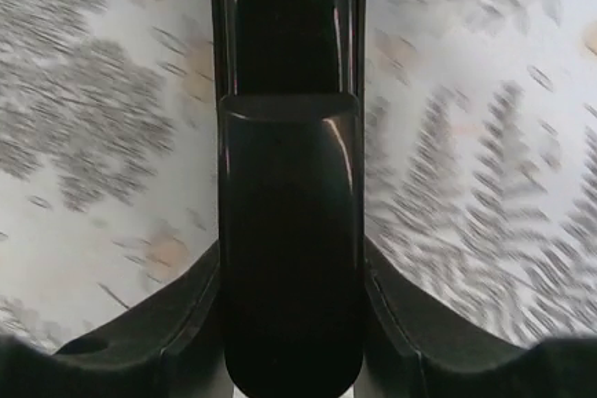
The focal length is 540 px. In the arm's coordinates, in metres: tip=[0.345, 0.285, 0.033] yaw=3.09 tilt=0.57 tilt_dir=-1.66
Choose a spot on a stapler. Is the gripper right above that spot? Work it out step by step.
Stapler: pixel (292, 313)
Spot straight below the gripper: (295, 243)
Offset right in the picture ≈ -0.001 m
Offset up in the picture ≈ 0.007 m (measured in the arm's xy plane; from this camera angle, the point appears below the landing spot)
Picture right, in the arm's axes = (cos(yaw), sin(yaw)) = (cos(3.09), sin(3.09)) = (-0.999, 0.052)
Picture up, in the arm's axes = (-sin(yaw), cos(yaw)) = (-0.052, -0.999)
Move = offset right × picture right + offset up × picture up = -0.001 × (-0.999, 0.052) + 0.007 × (-0.052, -0.999) = (0.001, -0.007) m
New position = tip + move = (0.345, 0.285) + (0.001, -0.007) = (0.346, 0.278) m
Length of the move = √(0.001² + (-0.007)²) = 0.007 m
Lined up (within 0.02 m)? 0.007 < 0.02, so yes
